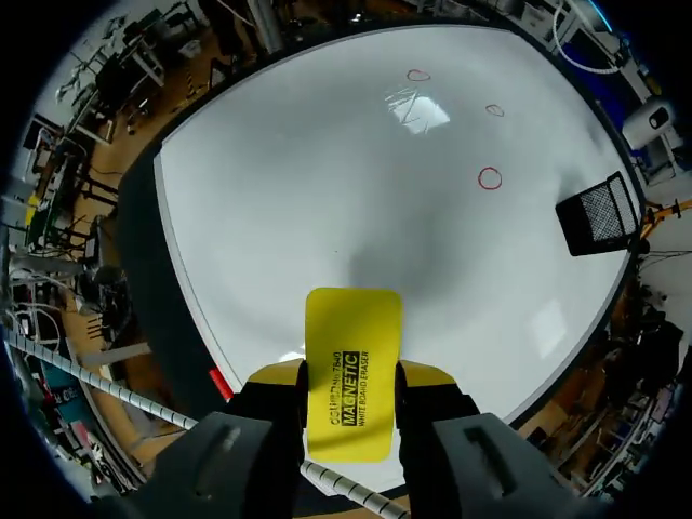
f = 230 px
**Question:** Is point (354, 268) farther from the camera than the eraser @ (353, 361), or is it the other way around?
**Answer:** That would be point (354, 268).

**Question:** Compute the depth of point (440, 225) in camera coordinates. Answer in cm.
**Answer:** I'd estimate 20.0 cm.

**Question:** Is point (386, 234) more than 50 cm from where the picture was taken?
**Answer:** no

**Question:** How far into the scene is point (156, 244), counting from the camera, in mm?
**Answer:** Estimated at 217 mm.

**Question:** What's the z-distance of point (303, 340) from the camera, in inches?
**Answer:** It's 7.8 in away.

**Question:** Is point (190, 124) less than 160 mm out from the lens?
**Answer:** no

